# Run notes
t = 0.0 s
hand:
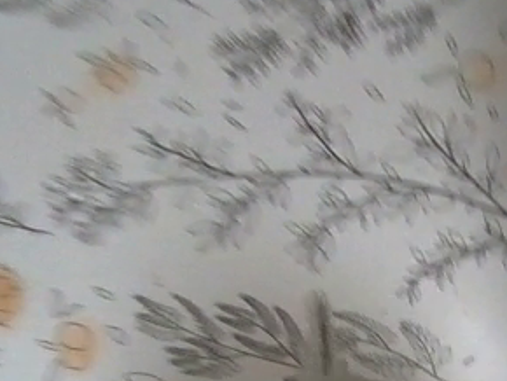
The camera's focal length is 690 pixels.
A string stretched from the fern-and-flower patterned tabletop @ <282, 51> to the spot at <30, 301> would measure 96 millimeters.
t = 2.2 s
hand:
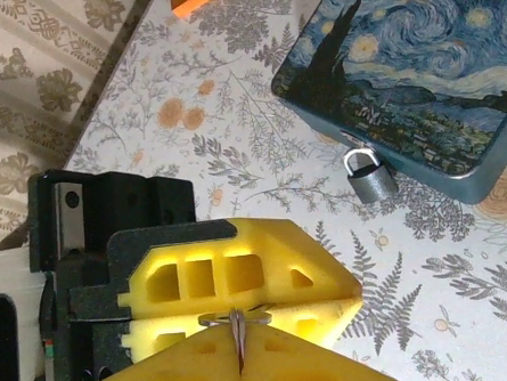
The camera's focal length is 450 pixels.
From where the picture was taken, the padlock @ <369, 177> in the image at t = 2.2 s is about 352 millimeters away.
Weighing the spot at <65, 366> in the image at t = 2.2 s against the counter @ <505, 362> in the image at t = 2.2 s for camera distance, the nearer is the spot at <65, 366> in the image at t = 2.2 s.
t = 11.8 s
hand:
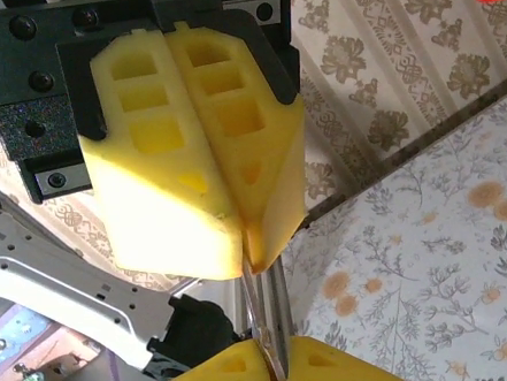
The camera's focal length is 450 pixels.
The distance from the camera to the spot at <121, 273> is 789 millimeters.
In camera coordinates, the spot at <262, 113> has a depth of 103 millimeters.
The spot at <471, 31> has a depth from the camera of 637 millimeters.
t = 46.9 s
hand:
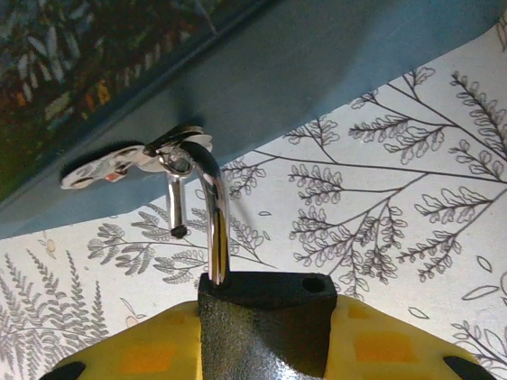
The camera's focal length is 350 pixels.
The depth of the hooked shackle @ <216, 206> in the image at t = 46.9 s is 82 millimeters.
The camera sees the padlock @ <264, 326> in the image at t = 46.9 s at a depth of 79 millimeters.
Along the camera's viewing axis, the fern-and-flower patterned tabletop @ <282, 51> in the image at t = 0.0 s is 181 millimeters out.
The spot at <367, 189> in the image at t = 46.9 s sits 109 millimeters from the camera.
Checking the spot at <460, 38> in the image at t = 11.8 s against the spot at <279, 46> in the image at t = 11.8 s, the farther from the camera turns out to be the spot at <460, 38> in the image at t = 11.8 s.
